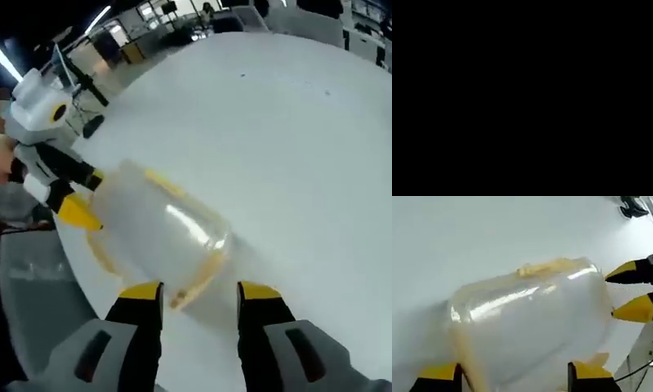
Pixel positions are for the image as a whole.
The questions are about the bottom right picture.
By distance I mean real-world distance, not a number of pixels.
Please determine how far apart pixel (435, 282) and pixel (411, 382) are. 10.8 centimeters
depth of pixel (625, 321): 35.4 centimeters
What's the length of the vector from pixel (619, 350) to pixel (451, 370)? 34.9 centimeters
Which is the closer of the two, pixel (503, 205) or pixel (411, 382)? pixel (411, 382)
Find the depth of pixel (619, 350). 32.0 centimeters
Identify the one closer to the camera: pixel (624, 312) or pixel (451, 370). pixel (451, 370)
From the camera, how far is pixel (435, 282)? 16.5 centimeters
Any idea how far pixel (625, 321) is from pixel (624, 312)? 23.3 centimeters
